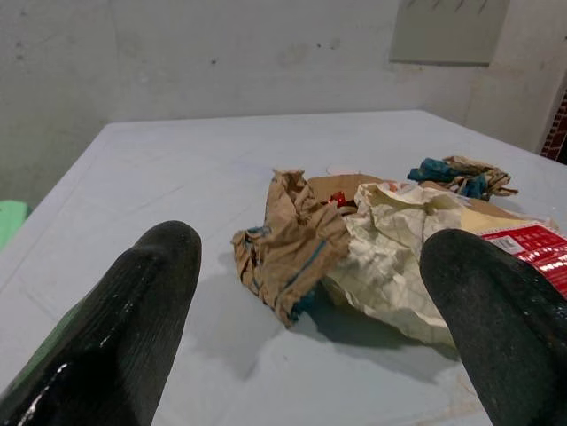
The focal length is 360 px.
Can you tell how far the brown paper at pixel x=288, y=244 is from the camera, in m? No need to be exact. approx. 0.21 m
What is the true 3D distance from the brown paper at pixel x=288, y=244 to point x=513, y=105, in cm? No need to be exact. approx. 106 cm
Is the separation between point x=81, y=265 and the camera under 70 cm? yes
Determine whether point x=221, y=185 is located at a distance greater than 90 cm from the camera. no
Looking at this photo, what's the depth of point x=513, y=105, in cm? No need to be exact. approx. 100 cm
